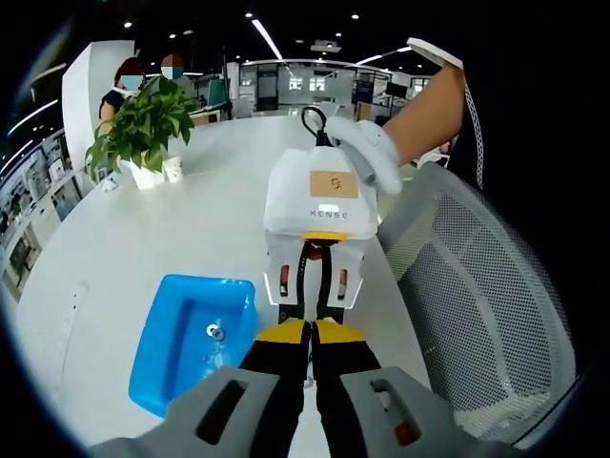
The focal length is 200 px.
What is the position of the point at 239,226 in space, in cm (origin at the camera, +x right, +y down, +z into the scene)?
(-12.5, -0.5, 35.4)

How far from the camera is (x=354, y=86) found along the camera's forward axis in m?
4.447

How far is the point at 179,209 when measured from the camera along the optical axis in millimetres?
393

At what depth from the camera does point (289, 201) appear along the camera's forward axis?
0.109 m

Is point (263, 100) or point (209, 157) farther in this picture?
point (263, 100)

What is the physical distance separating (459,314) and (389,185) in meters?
0.214

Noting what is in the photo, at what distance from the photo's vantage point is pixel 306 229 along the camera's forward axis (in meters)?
0.108

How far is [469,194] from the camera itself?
0.687 ft

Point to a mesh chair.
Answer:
(477, 287)

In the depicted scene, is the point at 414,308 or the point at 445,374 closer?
the point at 445,374

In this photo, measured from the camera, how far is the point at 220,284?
0.198m

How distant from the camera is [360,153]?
0.111 meters

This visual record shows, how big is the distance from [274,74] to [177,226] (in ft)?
19.225

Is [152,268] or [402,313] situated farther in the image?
[152,268]

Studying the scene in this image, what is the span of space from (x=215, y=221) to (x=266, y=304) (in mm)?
208

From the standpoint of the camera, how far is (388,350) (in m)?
0.191

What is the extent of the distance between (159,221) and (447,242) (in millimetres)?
544

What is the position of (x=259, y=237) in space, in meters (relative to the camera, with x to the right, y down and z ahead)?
(-0.082, 0.013, 0.334)
